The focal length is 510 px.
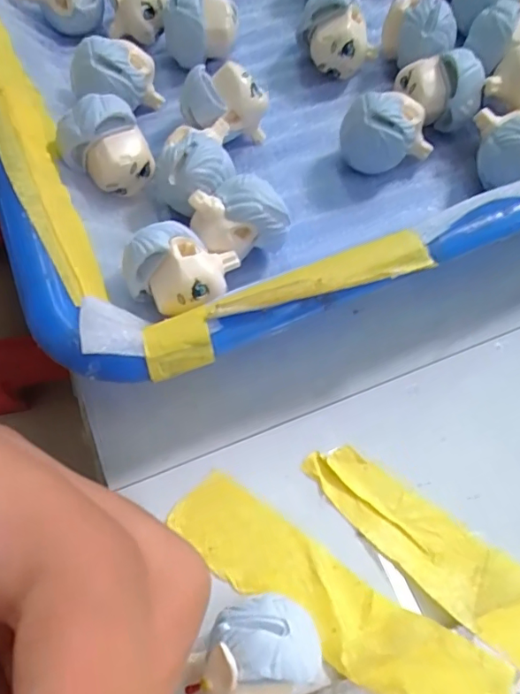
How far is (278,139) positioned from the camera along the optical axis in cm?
17.9

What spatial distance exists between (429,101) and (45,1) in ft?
0.465

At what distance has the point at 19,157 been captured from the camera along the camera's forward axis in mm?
140

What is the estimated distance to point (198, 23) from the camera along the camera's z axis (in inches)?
6.84

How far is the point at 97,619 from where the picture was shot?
0.058 metres

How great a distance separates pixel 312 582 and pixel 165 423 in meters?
0.053

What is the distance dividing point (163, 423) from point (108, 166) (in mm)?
74

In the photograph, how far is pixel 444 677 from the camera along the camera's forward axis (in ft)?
0.371

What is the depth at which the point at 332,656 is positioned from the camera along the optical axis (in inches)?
4.62

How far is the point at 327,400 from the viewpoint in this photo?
0.143 m

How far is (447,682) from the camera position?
0.113 m

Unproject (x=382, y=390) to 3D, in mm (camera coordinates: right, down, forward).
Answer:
(35, 12, 145)

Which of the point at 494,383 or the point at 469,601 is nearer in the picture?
the point at 469,601

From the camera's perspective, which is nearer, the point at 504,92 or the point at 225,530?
the point at 225,530

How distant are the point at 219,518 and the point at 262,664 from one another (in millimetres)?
38

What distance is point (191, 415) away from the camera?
0.434 ft

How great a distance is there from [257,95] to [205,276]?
0.069 meters

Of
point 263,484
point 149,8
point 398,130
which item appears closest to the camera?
point 263,484

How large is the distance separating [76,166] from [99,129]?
1.6 centimetres

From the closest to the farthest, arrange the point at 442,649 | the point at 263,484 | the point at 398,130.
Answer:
the point at 442,649, the point at 263,484, the point at 398,130

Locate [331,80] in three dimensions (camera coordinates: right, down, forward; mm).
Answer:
(26, -98, 191)

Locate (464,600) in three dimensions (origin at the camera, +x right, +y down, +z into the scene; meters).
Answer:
(0.049, 0.060, 0.121)

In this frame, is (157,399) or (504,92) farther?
(504,92)
